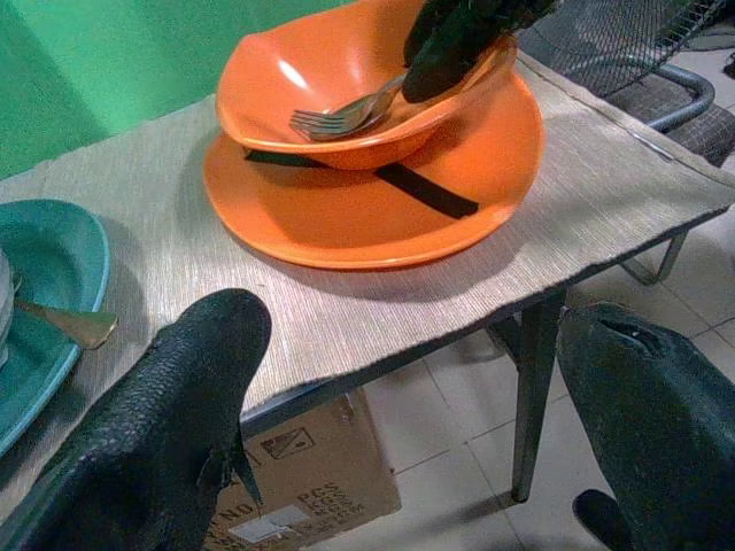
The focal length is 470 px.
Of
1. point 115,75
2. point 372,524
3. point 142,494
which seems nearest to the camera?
point 142,494

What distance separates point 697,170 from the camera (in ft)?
0.806

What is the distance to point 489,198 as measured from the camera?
9.85 inches

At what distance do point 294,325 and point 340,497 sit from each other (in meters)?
0.524

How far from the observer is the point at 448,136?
0.970ft

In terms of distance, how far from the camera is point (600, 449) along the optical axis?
3.26 inches

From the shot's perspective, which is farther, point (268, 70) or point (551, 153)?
point (268, 70)

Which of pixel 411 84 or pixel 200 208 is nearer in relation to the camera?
pixel 411 84

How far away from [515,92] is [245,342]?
0.890 ft

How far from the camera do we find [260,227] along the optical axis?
27.3 cm

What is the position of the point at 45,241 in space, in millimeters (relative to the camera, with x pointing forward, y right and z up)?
(294, -207, 23)

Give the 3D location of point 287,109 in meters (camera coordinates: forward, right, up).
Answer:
(0.323, -0.059, 0.116)

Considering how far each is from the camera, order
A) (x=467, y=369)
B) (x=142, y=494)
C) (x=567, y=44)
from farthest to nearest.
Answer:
(x=467, y=369) > (x=567, y=44) > (x=142, y=494)

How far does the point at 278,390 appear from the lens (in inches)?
8.45

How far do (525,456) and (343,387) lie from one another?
1.567 feet

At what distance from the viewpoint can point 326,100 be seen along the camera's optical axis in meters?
0.339

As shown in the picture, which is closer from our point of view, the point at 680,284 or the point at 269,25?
the point at 269,25

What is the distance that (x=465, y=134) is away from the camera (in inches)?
11.52

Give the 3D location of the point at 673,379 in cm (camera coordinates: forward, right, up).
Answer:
(6.8, 4.3, -1.5)

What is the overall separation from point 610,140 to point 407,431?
66.4 centimetres

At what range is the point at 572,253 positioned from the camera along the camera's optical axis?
0.747 feet
